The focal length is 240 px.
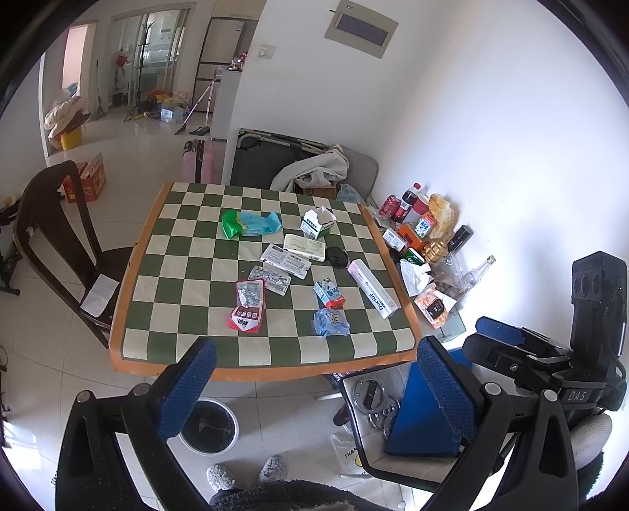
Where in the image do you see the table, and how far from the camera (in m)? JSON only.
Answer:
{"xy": [272, 372], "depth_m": 0.540}

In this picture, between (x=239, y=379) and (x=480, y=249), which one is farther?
(x=480, y=249)

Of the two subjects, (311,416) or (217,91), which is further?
(217,91)

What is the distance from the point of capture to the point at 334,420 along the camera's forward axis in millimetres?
1101

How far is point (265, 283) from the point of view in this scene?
0.67 meters

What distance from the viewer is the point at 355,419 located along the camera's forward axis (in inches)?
29.76

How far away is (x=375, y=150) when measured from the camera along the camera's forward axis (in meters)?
1.47

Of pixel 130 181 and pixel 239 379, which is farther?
pixel 130 181

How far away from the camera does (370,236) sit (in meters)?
0.97

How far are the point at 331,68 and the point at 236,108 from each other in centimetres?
62.5

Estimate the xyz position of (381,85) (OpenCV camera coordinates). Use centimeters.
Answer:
(39.9, -112.5, 113.9)

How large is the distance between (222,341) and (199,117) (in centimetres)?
366.7

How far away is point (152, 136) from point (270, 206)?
2790 mm

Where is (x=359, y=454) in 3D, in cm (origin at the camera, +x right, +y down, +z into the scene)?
(16.2, 71.5, 69.9)

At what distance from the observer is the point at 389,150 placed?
52.91 inches

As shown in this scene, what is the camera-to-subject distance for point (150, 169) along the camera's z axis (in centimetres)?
184.4

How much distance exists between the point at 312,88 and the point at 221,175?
3.218ft

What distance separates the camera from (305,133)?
1.38 metres
